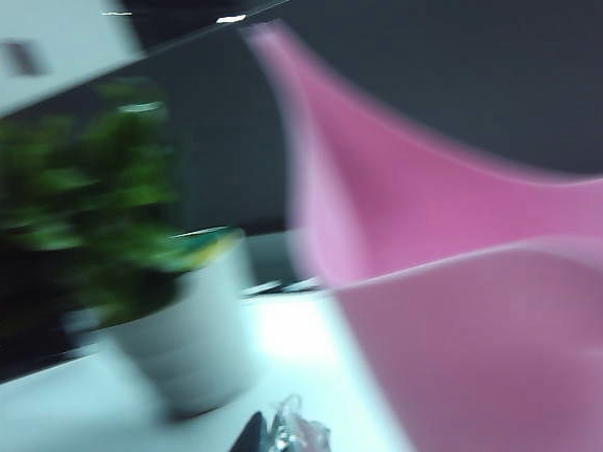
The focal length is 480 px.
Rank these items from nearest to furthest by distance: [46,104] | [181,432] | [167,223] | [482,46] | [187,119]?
1. [167,223]
2. [181,432]
3. [482,46]
4. [187,119]
5. [46,104]

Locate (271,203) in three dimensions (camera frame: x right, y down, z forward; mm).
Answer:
(-46, -33, 721)

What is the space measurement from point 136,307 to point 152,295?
0.044ft

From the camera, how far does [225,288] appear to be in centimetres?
44.5

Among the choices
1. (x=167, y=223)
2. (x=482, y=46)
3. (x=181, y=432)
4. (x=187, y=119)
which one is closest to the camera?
(x=167, y=223)

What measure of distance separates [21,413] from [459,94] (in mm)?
621

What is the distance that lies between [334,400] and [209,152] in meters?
0.442

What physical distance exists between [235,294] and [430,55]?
0.348m

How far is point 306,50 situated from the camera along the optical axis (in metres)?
0.598

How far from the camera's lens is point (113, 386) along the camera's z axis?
54.1cm

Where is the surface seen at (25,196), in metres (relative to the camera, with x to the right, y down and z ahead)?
(-0.174, -0.018, 0.307)

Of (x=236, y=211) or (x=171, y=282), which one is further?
(x=236, y=211)

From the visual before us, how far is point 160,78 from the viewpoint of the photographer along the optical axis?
69.2 cm

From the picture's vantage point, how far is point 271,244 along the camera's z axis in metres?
0.764

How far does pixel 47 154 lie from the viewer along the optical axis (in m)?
0.325

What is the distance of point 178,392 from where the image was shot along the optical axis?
426 mm

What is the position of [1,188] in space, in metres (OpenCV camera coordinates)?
(-0.192, -0.024, 0.313)

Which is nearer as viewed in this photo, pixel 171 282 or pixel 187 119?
pixel 171 282

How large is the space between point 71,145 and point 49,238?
0.252ft

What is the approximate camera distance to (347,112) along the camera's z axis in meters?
0.285

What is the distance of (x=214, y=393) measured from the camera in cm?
44.2

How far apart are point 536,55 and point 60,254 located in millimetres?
496

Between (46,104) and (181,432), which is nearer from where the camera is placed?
(181,432)
